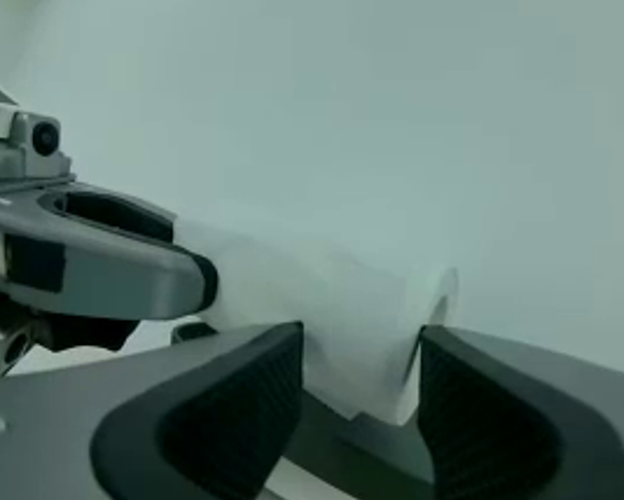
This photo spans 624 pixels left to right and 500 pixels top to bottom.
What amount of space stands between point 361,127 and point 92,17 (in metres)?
0.759

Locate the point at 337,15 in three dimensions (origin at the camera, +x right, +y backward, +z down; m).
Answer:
(0.015, -0.224, -0.173)

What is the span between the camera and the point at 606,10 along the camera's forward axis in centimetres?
12.0

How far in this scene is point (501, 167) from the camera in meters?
0.160

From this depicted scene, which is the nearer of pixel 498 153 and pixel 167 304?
pixel 167 304

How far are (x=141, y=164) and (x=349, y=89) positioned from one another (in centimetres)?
25.4

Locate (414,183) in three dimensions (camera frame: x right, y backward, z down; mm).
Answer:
(57, -188, -36)

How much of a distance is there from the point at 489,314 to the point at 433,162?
8.6cm

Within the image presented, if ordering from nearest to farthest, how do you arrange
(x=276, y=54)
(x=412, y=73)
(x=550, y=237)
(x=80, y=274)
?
(x=80, y=274)
(x=550, y=237)
(x=412, y=73)
(x=276, y=54)

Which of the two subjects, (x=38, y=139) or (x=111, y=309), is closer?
(x=111, y=309)

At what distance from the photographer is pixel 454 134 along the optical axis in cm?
17.5

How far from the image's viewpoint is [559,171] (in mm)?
143

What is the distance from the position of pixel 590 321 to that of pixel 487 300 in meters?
0.050

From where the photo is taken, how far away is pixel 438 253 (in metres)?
0.180

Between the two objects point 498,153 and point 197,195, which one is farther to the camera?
point 197,195

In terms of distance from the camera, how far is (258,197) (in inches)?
10.06

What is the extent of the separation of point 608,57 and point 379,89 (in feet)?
0.447

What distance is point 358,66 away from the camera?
8.33 inches

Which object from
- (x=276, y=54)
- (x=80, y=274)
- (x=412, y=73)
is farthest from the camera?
(x=276, y=54)

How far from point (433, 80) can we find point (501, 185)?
7.6 cm

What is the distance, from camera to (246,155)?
0.266 metres

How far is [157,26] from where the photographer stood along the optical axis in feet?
1.285

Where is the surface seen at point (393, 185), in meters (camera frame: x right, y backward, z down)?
(0.046, -0.195, -0.036)
